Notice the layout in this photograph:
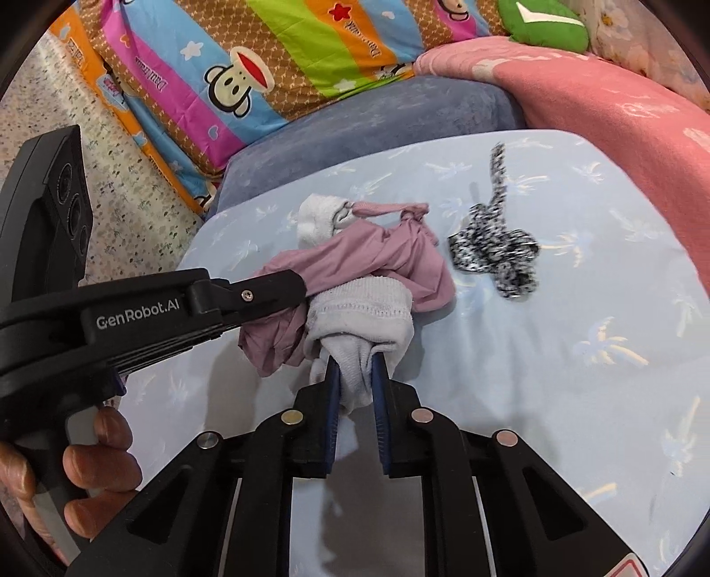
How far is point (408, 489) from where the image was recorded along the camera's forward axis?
0.383ft

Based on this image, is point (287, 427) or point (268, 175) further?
point (268, 175)

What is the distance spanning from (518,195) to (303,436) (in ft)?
0.80

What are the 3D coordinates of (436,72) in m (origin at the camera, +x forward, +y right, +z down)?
(0.579, 0.235, -0.664)

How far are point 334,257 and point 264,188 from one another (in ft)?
1.30

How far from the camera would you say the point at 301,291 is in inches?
5.09

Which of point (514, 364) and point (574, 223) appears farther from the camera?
point (574, 223)

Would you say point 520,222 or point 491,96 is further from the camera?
point 491,96

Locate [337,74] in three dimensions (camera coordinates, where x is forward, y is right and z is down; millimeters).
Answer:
(603, -57, -651)

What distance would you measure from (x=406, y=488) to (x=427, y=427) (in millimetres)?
79

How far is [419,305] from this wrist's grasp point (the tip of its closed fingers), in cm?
5.2

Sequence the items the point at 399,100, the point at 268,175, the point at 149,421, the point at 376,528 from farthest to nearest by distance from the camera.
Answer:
the point at 399,100
the point at 268,175
the point at 149,421
the point at 376,528

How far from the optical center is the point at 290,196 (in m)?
0.36

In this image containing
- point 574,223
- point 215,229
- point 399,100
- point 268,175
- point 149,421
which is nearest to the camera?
point 574,223

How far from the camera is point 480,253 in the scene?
17.4 cm

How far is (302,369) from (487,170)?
0.831 ft

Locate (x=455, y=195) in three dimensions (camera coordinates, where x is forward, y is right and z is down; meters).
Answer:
(0.231, 0.091, -0.095)

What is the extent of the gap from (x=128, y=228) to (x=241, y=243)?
1.633ft

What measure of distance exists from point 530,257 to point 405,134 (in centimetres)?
41.3

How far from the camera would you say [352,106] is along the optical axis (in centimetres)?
60.8

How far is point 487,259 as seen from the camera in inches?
6.67

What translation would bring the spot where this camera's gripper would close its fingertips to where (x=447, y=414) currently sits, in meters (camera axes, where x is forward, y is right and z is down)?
(0.004, 0.048, 0.026)

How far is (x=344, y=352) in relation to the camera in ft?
0.37

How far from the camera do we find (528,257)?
0.15 metres

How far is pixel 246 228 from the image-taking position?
359 millimetres

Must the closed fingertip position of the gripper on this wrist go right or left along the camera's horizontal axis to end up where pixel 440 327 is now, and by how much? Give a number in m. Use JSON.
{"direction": "right", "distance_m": 0.051}

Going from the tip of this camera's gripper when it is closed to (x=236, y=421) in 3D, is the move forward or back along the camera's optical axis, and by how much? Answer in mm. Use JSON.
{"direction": "forward", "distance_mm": 50}
